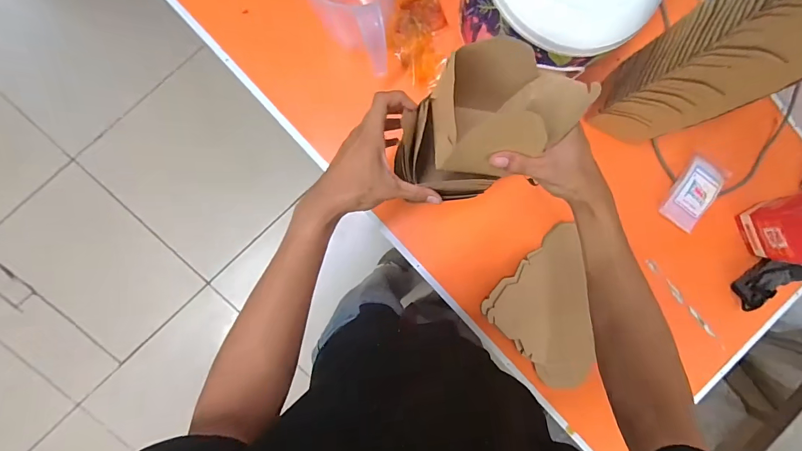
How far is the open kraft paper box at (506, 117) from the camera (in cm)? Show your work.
Endpoints: (431, 94), (599, 93)
Physical span ≈ 17.9 cm
Apparent span = √((599 - 431)² + (94 - 93)²) = 168 px
Focal length ≈ 380 px
Distance from the camera = focal length × physical span / apparent span = 380 × 17.9 / 168 = 40.5 cm
